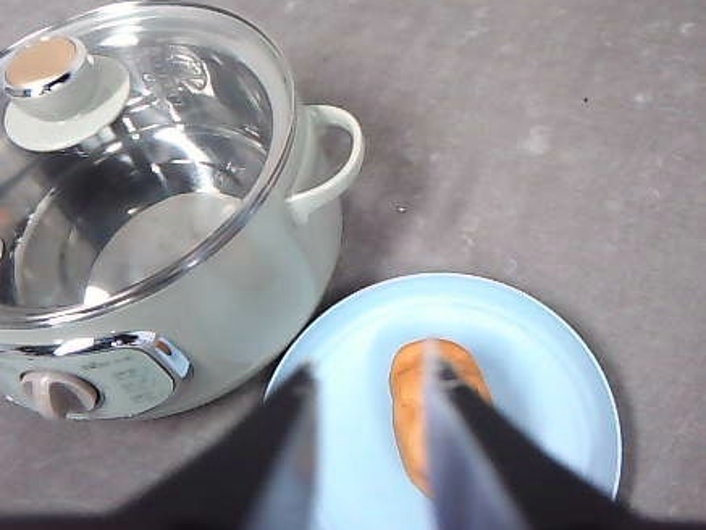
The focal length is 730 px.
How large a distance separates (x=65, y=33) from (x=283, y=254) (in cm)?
21.3

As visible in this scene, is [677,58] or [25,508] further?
[677,58]

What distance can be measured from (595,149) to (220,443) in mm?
479

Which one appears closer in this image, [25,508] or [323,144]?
[323,144]

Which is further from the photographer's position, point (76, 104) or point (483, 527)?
point (76, 104)

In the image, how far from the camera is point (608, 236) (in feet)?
1.58

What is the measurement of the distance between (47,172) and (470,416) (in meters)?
0.46

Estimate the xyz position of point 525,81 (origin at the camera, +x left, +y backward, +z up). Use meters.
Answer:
(-0.138, -0.572, 0.146)

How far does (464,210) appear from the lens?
20.32 inches

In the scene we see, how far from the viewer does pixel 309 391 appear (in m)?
0.12

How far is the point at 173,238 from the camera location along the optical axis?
528mm

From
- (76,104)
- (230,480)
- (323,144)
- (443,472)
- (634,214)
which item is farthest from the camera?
(634,214)

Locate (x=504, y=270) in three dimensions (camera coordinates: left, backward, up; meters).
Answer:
(-0.101, -0.483, -0.004)

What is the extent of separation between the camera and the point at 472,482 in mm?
96

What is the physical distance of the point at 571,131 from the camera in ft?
1.75

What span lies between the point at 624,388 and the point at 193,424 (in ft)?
0.86

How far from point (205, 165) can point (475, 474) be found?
18.19 inches

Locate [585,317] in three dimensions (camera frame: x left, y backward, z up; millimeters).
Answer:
(-146, -454, -33)

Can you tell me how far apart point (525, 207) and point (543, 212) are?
0.042ft

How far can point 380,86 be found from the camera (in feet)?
1.97

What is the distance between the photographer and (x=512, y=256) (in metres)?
0.49

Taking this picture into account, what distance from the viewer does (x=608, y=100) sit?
543 millimetres

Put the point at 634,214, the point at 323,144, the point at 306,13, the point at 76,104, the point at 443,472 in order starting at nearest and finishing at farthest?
1. the point at 443,472
2. the point at 76,104
3. the point at 323,144
4. the point at 634,214
5. the point at 306,13
